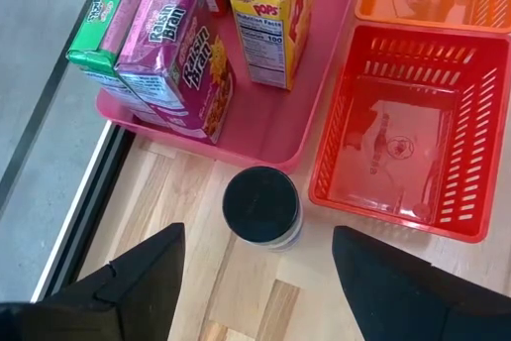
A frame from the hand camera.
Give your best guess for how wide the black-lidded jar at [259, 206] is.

Roughly 4.5 centimetres.

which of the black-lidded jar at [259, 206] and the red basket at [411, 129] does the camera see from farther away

The red basket, by depth.

